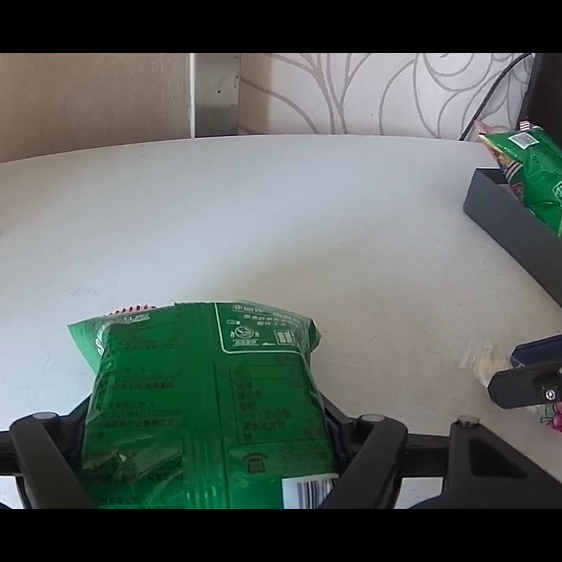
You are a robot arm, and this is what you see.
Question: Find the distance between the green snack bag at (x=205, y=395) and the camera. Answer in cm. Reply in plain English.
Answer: The z-distance from the camera to the green snack bag at (x=205, y=395) is 10.4 cm.

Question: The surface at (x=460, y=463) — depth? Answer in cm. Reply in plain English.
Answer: The distance from the camera to the surface at (x=460, y=463) is 7.9 cm.

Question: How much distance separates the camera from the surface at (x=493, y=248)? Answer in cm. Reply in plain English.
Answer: The depth at the surface at (x=493, y=248) is 32.4 cm.

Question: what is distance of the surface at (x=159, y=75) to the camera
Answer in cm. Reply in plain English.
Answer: Looking through the camera, the surface at (x=159, y=75) is about 42.9 cm away.

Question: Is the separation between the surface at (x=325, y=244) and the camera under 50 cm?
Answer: Yes

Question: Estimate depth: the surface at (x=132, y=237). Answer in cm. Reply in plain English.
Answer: The camera sees the surface at (x=132, y=237) at a depth of 27.3 cm.

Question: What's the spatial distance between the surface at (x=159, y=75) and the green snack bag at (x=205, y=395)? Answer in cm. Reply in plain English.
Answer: Straight-line distance, the surface at (x=159, y=75) to the green snack bag at (x=205, y=395): 43.0 cm.

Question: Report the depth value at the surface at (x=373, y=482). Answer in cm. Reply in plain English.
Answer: The surface at (x=373, y=482) appears at a camera distance of 7.4 cm.

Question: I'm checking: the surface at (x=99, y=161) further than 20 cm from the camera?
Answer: Yes

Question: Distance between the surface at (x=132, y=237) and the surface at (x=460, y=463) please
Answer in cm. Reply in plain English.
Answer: The distance from the surface at (x=132, y=237) to the surface at (x=460, y=463) is 24.7 cm.

